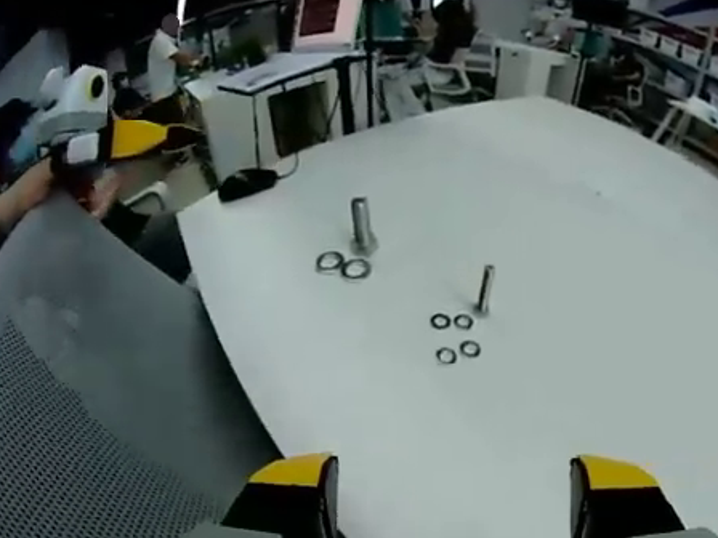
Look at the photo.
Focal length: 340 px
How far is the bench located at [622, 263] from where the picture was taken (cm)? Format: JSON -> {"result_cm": 34.4}
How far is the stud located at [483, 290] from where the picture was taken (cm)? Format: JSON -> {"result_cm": 29.6}
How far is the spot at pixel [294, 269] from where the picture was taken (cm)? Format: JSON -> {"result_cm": 40.6}
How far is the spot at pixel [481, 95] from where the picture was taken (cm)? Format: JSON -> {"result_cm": 318.7}
